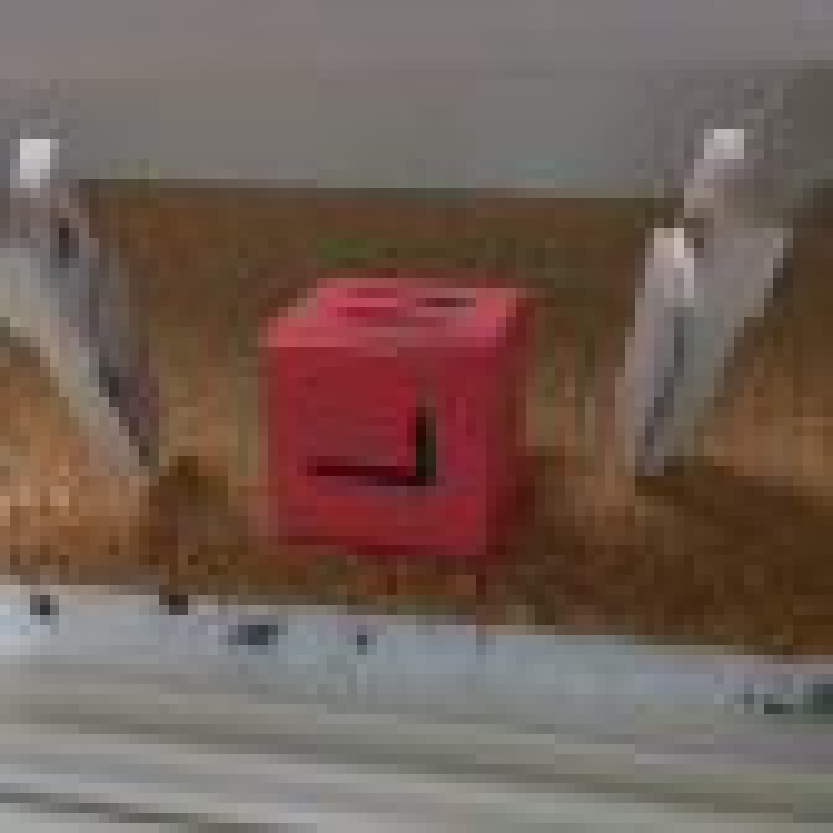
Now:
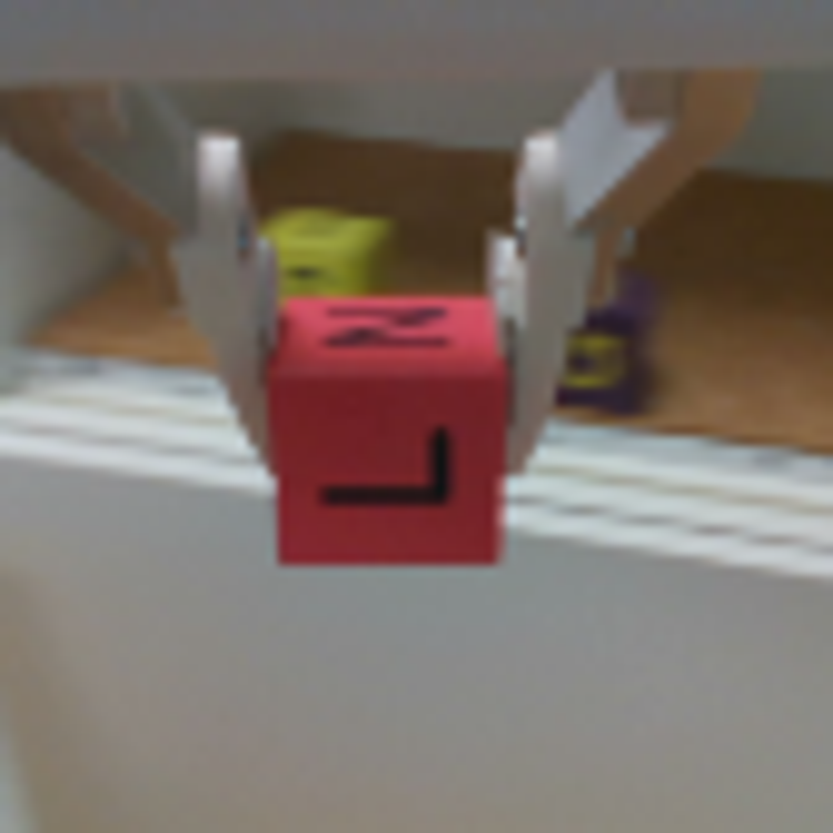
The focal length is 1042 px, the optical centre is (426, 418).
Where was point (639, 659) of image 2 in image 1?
out of view
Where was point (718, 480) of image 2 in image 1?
out of view
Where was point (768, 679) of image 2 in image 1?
out of view
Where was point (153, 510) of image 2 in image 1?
out of view
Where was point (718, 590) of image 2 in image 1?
out of view
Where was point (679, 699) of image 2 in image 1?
out of view
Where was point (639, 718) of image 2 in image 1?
out of view
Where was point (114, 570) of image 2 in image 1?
out of view
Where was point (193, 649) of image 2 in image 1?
out of view
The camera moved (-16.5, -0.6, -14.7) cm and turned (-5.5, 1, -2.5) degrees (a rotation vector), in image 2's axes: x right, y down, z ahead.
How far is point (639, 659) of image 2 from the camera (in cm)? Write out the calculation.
Match in image 1: out of view, so can't triangulate
Estimated depth ≈ 29.9 cm
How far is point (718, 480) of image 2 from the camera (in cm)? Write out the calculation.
Match in image 1: out of view, so can't triangulate
Estimated depth ≈ 31.0 cm
